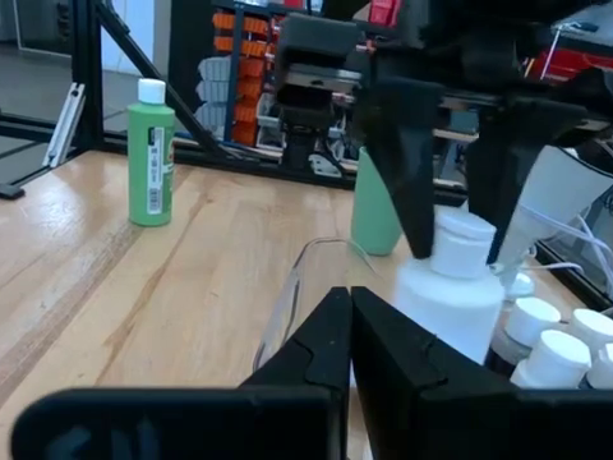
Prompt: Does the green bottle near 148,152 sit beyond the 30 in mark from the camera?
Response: no

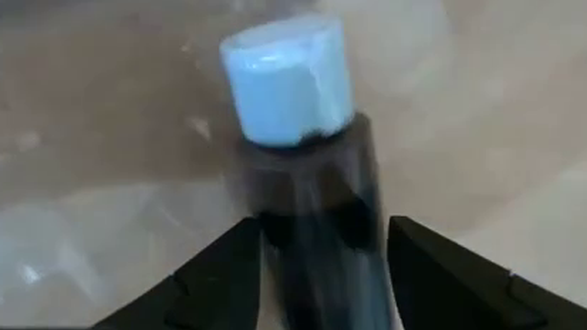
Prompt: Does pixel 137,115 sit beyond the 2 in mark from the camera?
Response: yes

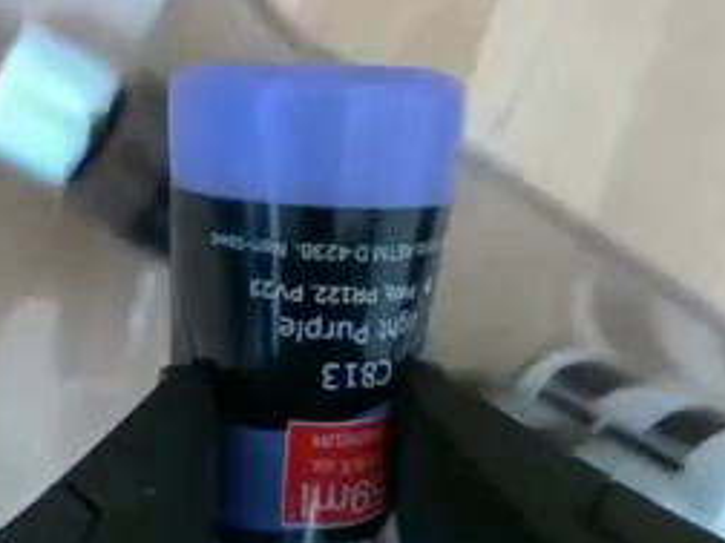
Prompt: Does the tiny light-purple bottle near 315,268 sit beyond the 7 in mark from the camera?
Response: no

